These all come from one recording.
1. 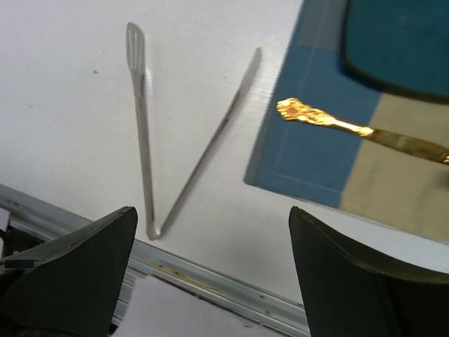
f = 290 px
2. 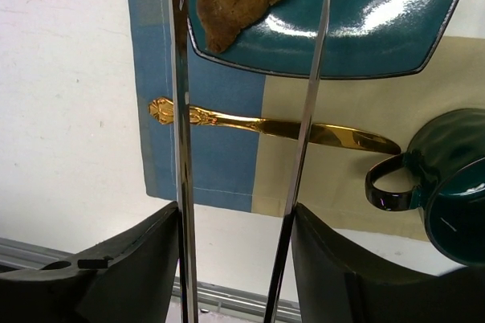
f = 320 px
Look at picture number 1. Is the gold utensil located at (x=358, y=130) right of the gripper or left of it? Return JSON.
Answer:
{"value": "right"}
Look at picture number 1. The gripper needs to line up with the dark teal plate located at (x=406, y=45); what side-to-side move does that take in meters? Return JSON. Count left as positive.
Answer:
{"left_m": -0.195}
